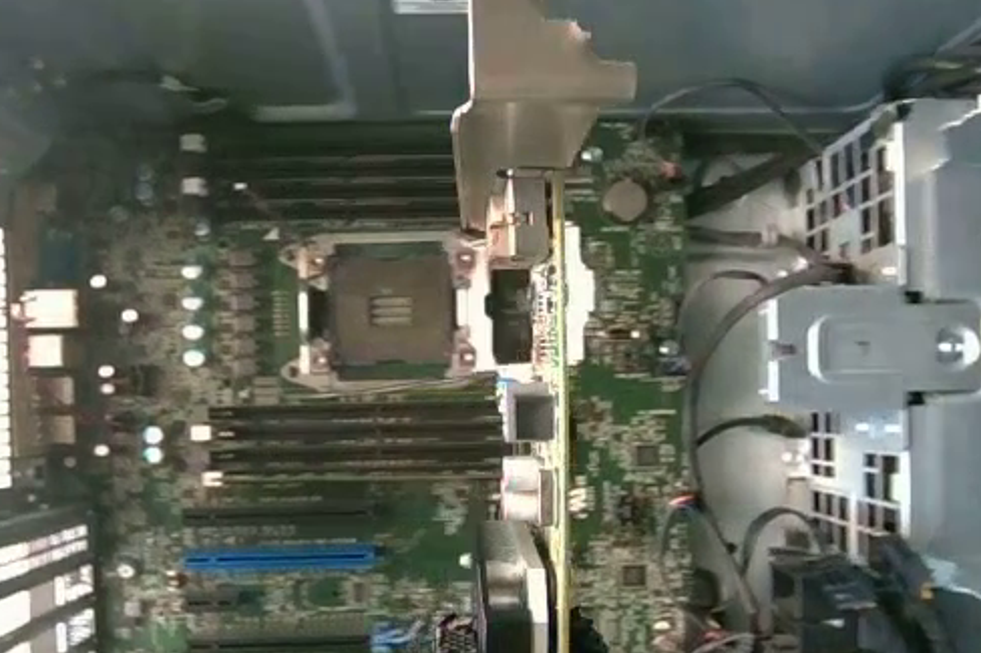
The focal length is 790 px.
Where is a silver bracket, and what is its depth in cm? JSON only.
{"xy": [849, 348], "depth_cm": 30.6}
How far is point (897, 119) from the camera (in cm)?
31.1
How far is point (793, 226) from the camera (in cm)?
40.3
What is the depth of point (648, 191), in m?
0.38
